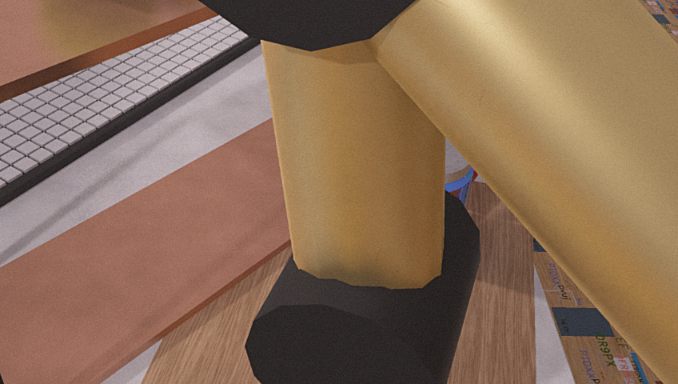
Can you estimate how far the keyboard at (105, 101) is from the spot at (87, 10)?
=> 0.387 m
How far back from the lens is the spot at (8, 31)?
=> 0.399 m
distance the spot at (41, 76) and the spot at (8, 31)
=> 0.048 m
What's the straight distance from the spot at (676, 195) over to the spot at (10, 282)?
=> 0.544 m
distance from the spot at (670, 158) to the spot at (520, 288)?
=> 0.460 m
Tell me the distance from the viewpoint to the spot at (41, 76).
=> 0.374 m
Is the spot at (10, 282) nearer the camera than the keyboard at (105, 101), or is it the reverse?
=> the spot at (10, 282)
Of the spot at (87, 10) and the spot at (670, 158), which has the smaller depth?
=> the spot at (670, 158)
